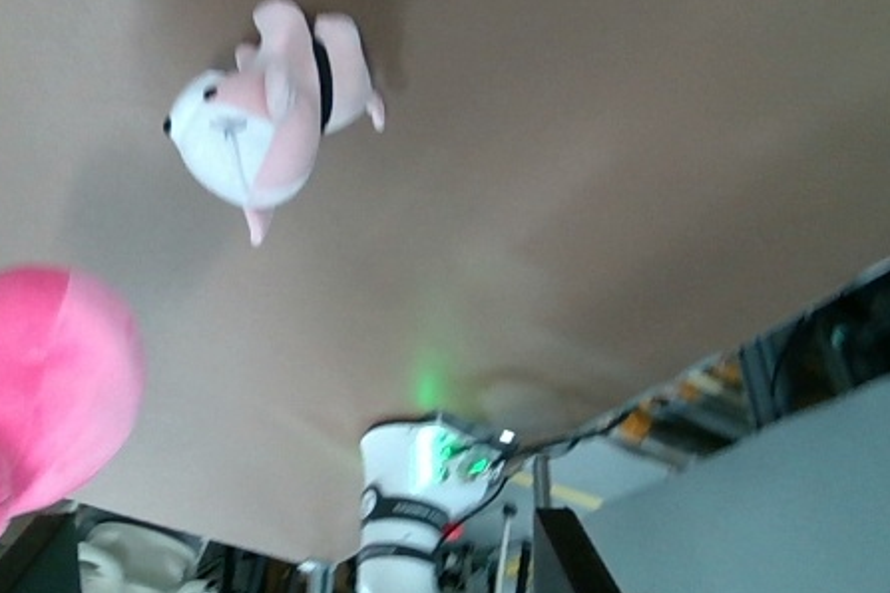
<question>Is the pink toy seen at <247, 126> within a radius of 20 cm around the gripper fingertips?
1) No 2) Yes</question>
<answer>1</answer>
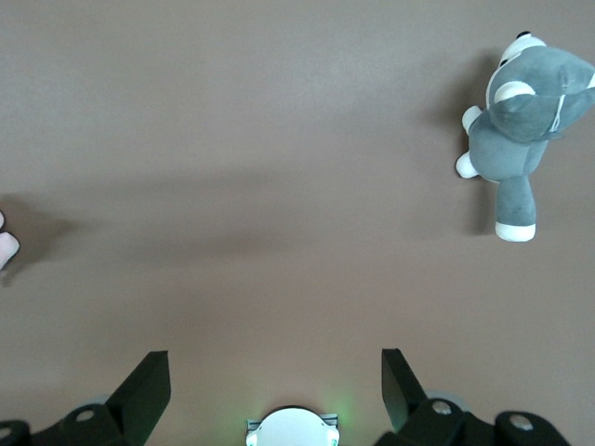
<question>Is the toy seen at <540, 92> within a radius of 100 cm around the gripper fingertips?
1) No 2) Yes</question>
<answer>2</answer>
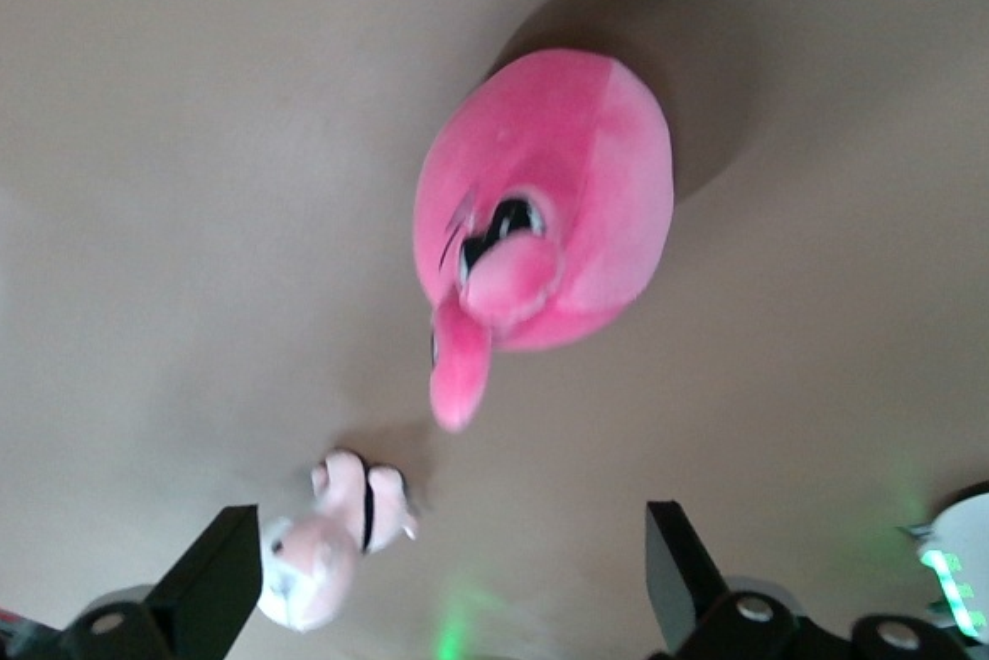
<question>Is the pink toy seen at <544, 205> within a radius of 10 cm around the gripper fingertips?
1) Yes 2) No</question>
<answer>2</answer>
